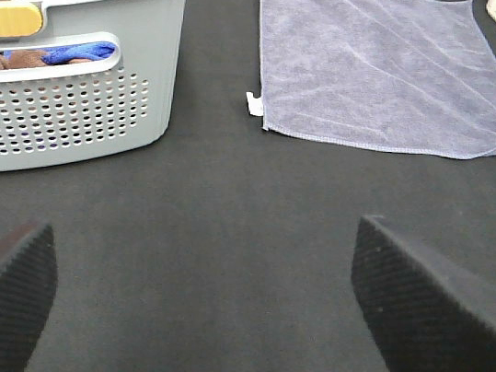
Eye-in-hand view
quick check: the blue cloth located at column 97, row 50 left or right of the tool tip Answer: left
Should the TCP slide left or right to align with the basket located at column 8, row 119? Answer: left
Robot self-check: advance 60 centimeters in gripper direction; still short of the blue cloth located at column 97, row 50? (yes/no) Answer: No
How far does the TCP still need to travel forward to reach the level of the basket located at column 8, row 119 (cm)? Answer: 25.0
